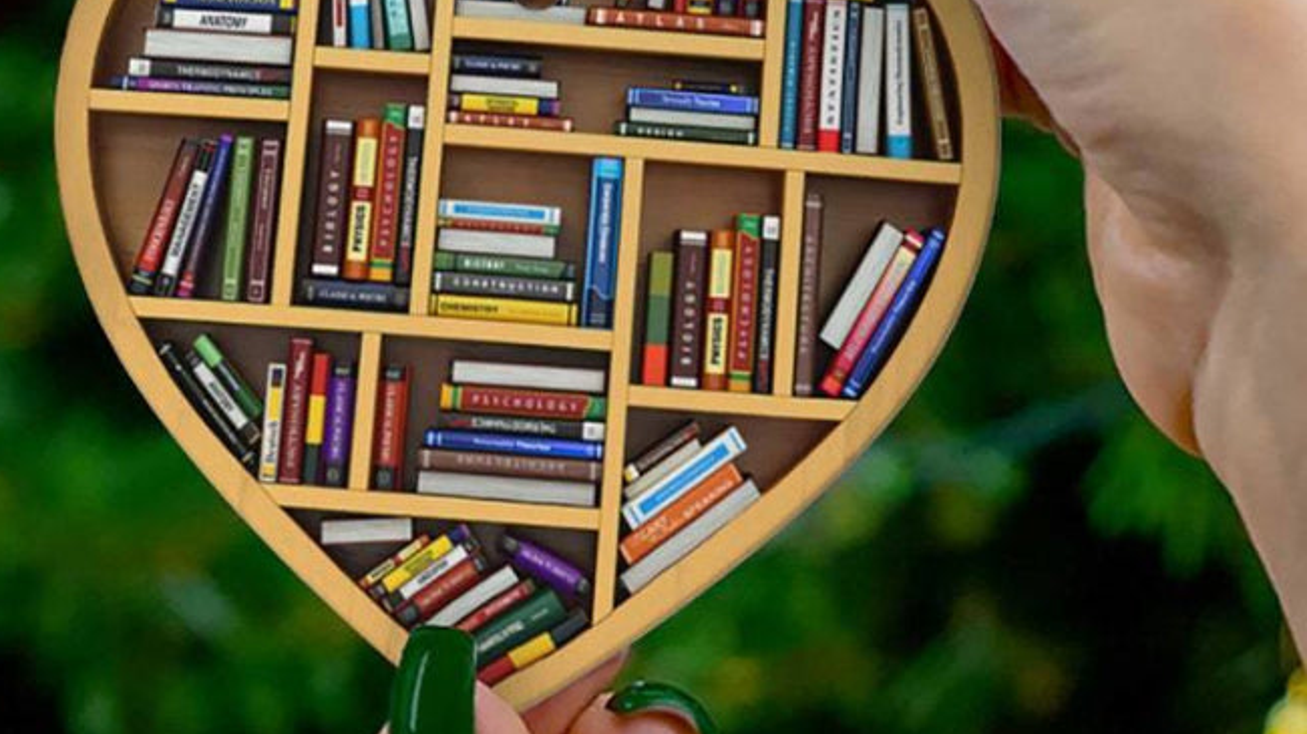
Estimate the distance between the camera and the wooden bookshelf ornament at pixel (523, 167). Measure in meters. Answer in a sentence.
The wooden bookshelf ornament at pixel (523, 167) sits about 0.287 m away.
